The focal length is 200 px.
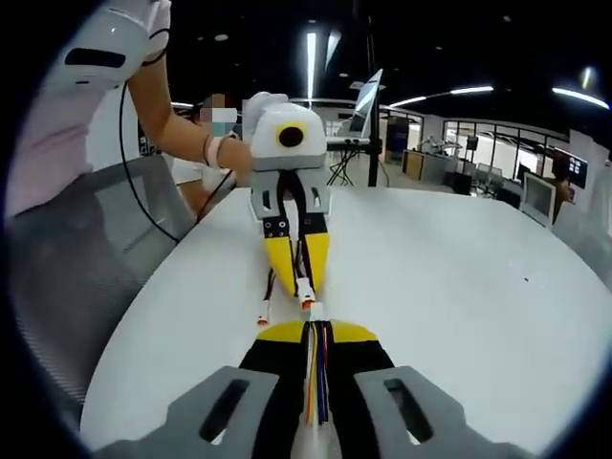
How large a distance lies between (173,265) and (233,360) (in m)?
0.181

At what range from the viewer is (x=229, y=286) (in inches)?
8.42

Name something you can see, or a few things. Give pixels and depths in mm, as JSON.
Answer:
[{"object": "orange-tipped spare plug", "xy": [263, 318], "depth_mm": 169}]

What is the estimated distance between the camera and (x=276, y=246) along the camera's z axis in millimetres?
160

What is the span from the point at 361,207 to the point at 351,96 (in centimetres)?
607.9

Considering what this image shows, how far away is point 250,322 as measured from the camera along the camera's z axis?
171 mm

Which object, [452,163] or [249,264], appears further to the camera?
[452,163]

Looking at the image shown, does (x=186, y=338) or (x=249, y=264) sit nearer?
(x=186, y=338)

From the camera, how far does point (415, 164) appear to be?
424.9 cm

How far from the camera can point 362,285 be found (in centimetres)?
22.2

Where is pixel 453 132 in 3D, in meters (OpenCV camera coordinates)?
(4.433, -3.159, 4.622)

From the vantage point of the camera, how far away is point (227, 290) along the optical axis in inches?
8.20

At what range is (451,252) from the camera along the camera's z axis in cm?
28.0

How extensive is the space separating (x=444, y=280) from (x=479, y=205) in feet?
1.862

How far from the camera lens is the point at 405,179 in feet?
14.242

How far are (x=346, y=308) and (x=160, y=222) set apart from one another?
1.076ft

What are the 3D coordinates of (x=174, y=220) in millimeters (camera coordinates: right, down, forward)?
(-259, -23, 314)

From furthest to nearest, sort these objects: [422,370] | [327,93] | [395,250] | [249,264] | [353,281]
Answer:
[327,93] > [395,250] > [249,264] > [353,281] > [422,370]
